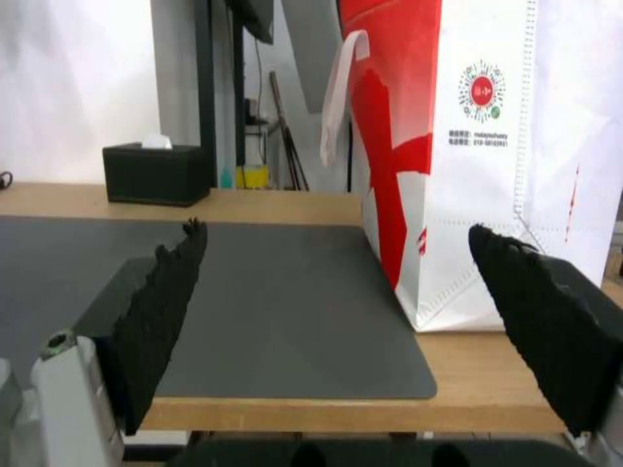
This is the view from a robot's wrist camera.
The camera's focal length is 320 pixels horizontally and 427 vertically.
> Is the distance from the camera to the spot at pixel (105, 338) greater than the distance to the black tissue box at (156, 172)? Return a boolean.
false
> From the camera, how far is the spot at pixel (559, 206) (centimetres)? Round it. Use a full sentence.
The depth at the spot at pixel (559, 206) is 33 centimeters.
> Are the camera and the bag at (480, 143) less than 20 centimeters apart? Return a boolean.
false
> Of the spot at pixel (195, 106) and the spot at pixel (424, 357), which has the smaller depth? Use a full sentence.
Of the two, the spot at pixel (195, 106) and the spot at pixel (424, 357), the one nearest the camera is the spot at pixel (424, 357).
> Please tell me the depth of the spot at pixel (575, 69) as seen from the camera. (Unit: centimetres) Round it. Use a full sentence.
Looking through the camera, the spot at pixel (575, 69) is about 31 centimeters away.
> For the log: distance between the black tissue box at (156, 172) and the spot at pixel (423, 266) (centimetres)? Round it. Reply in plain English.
Straight-line distance, the black tissue box at (156, 172) to the spot at pixel (423, 266): 60 centimeters.
